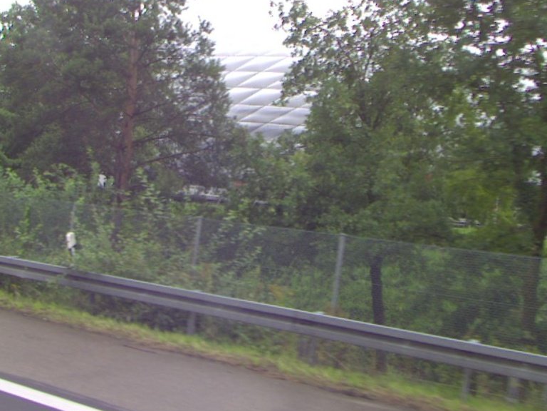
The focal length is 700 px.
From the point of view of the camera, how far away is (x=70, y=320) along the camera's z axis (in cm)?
1039

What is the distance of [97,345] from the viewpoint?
29.5ft

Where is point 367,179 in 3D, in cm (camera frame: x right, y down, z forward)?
(243, -65, 1936)

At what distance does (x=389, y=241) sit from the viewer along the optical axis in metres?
16.2

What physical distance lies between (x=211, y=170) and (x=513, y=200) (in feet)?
26.4

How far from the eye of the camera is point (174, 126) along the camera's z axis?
17.2 m

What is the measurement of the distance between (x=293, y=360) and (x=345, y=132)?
1046 cm

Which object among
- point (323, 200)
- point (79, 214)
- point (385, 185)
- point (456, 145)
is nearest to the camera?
point (79, 214)

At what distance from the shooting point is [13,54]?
16.2m

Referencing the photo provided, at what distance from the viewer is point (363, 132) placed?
66.1 ft

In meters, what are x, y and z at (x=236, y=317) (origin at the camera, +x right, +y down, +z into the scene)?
(-0.54, 1.52, 9.90)

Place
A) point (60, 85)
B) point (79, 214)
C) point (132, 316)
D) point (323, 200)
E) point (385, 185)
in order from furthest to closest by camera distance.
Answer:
point (323, 200)
point (385, 185)
point (60, 85)
point (79, 214)
point (132, 316)

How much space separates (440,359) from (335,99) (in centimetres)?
1229

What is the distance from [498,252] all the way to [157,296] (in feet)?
24.3

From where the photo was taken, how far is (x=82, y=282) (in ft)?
36.7

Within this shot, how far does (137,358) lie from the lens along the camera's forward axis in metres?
8.55

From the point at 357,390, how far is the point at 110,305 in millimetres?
4819

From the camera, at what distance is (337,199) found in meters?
19.6

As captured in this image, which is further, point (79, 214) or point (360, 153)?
point (360, 153)

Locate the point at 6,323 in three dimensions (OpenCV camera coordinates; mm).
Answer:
(-3875, 1648, 9736)

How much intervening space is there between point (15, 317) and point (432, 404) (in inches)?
241

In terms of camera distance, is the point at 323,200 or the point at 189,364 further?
the point at 323,200

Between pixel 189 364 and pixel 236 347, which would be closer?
pixel 189 364
